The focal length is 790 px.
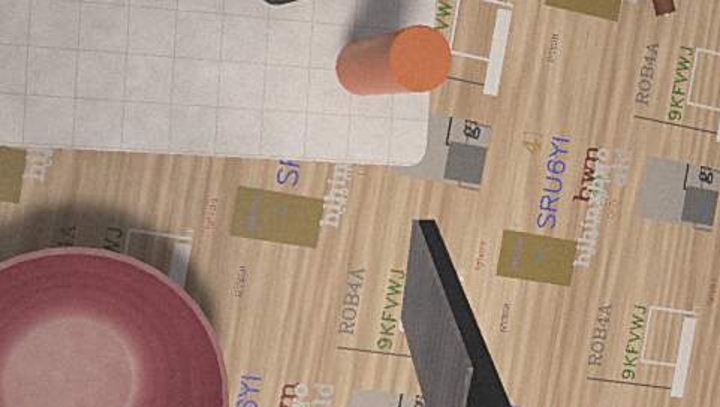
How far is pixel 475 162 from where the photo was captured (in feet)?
1.503

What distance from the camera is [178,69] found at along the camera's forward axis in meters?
0.394

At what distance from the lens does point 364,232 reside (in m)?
0.440

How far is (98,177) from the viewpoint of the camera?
0.387m

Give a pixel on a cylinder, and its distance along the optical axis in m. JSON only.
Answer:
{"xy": [395, 62], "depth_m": 0.352}

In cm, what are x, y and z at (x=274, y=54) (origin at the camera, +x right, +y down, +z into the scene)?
(-4.5, -7.8, 41.0)

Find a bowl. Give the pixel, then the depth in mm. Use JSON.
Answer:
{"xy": [68, 386], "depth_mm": 390}

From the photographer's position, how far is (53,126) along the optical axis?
0.375 m

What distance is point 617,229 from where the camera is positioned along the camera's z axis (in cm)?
49.4

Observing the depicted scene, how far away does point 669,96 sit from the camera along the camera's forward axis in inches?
19.55

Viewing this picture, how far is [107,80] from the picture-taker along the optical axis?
382mm
